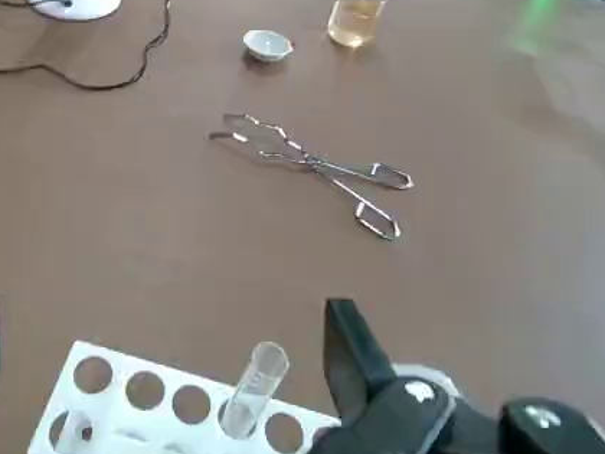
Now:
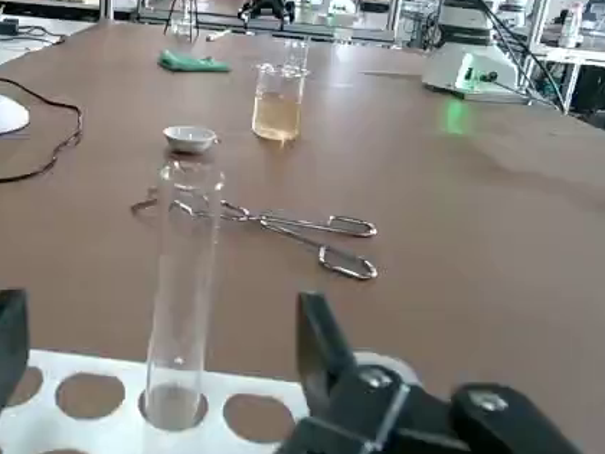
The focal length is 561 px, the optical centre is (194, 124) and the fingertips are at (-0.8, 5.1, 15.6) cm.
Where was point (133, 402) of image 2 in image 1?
[214, 411]
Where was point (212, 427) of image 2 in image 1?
[258, 438]
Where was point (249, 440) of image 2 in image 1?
[278, 451]
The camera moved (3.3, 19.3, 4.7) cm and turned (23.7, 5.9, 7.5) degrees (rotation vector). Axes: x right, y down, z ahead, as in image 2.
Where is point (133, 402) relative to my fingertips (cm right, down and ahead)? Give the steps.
In image 1: (214, 411)
Lens distortion: small
With the camera's turn undone = (214, 411) rotated by (-23.7, -5.9, -7.5) degrees = (224, 805)
Parallax in y = 805 − 402 = 403 px
Pixels from centre = 805 − 124 = 681 px
Depth = (focal length × move down − pixels from centre × move ahead) / parallax = (561 × 19.3 − 681 × 4.7) / 403 = (10827.3 − 3200.7) / 403 = 7626.6 / 403 = 18.9 cm
Right of the camera = (x − centre x) × depth / focal length = (133 − 194) × 18.9 / 561 = -2.1 cm
Down from the camera = (y − centre y) × depth / focal length = (402 − 124) × 18.9 / 561 = 9.4 cm
From the fingertips = (right, down, depth) − fingertips = (-2.1, 9.4, 18.9) − (-0.8, 5.1, 15.6) = (-1.3, 4.3, 3.3) cm
Between the fingers? no
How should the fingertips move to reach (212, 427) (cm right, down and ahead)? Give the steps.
In image 1: (258, 438)
Lens distortion: small
With the camera's turn undone = (258, 438) rotated by (-23.7, -5.9, -7.5) degrees = (291, 842)
Parallax in y = 842 − 427 = 415 px
Pixels from centre = 842 − 124 = 718 px
Depth = (focal length × move down − pixels from centre × move ahead) / parallax = (561 × 19.3 − 718 × 4.7) / 415 = (10827.3 − 3374.6) / 415 = 7452.7 / 415 = 18.0 cm
Right of the camera = (x − centre x) × depth / focal length = (212 − 194) × 18.0 / 561 = 0.6 cm
Down from the camera = (y − centre y) × depth / focal length = (427 − 124) × 18.0 / 561 = 9.7 cm
From the fingertips = (right, down, depth) − fingertips = (0.6, 9.7, 18.0) − (-0.8, 5.1, 15.6) = (1.4, 4.6, 2.4) cm
Between the fingers? no
